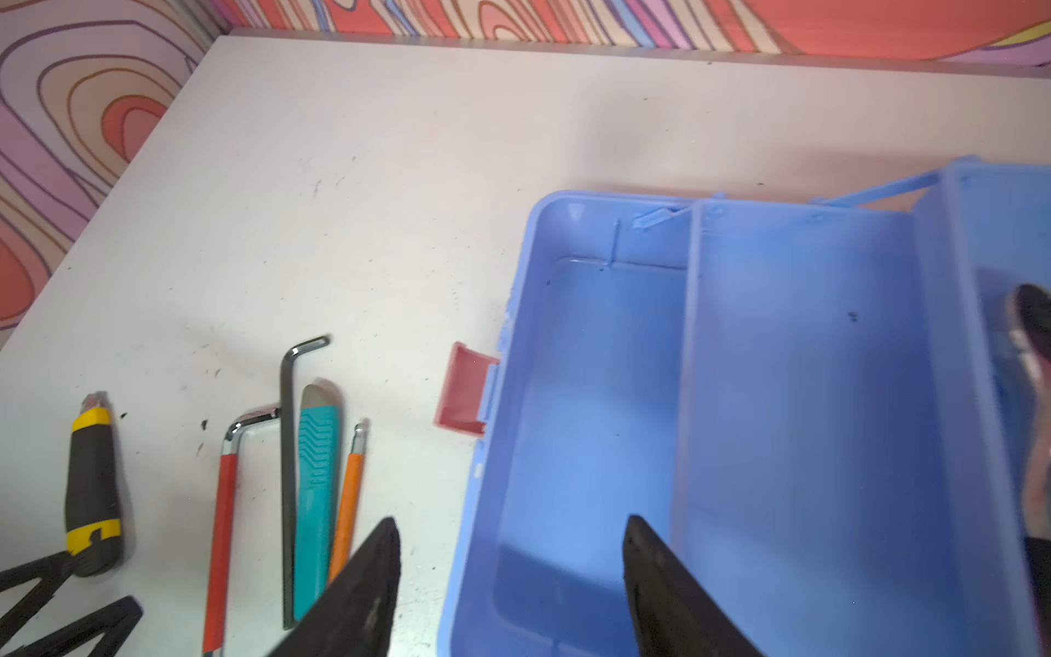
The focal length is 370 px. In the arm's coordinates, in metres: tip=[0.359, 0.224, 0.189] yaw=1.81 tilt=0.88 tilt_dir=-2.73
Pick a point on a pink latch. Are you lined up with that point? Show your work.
Pink latch: at (463, 392)
Going straight down, the gripper lands at: (551, 507)
Offset right in the image ≈ -0.045 m
Offset up in the image ≈ 0.062 m
Image right, in the arm's axes = (cos(yaw), sin(yaw)) = (cos(1.81), sin(1.81)) = (-0.237, 0.972)
Image up, in the arm's axes = (-sin(yaw), cos(yaw)) = (-0.972, -0.237)
Move = offset right · image right + offset up · image up = -0.045 · (-0.237, 0.972) + 0.062 · (-0.972, -0.237) = (-0.050, -0.058) m
Target = tip + move = (0.359, 0.224) + (-0.050, -0.058) = (0.309, 0.166) m
Distance to move = √((-0.050)² + (-0.058)²) = 0.077 m
Lined up (within 0.02 m)? 0.077 ≥ 0.02, so no
